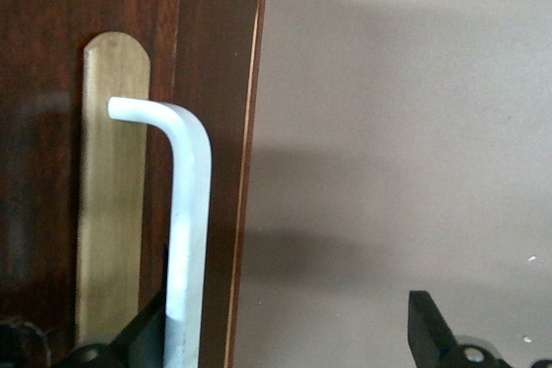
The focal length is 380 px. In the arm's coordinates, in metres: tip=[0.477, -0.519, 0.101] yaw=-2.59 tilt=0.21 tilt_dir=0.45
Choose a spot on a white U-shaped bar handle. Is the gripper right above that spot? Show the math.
White U-shaped bar handle: at (183, 129)
Spot straight below the gripper: (337, 241)
Gap right in the picture ≈ -0.024 m
Gap up in the picture ≈ 0.077 m
Picture right, in the arm's axes = (cos(yaw), sin(yaw)) = (cos(-2.59), sin(-2.59)) = (-0.852, -0.524)
Picture up, in the arm's axes = (-sin(yaw), cos(yaw)) = (0.524, -0.852)
Move = gap right · picture right + gap up · picture up = -0.024 · (-0.852, -0.524) + 0.077 · (0.524, -0.852) = (0.061, -0.053) m
Goal = tip + move = (0.477, -0.519) + (0.061, -0.053) = (0.538, -0.572) m
Distance to move = √(0.061² + (-0.053)²) = 0.081 m
Lined up (within 0.02 m)? 0.081 ≥ 0.02, so no
